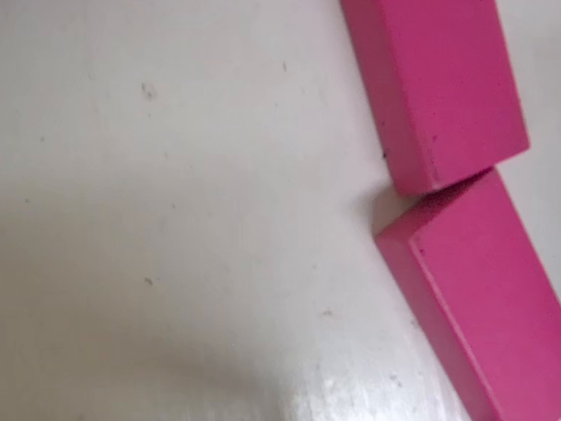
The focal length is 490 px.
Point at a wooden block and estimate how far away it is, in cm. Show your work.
Pixel: (458, 251)
Endpoints: (433, 348), (550, 285)
Span in pixels = √((550 − 433)² + (348 − 285)²) = 133 px
Real span ≈ 3.1 cm
Depth = focal length × real span / span in pixels = 490 × 3.1 / 133 = 11.4 cm
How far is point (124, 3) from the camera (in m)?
0.099
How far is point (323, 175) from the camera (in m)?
0.113
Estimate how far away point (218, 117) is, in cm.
10.5
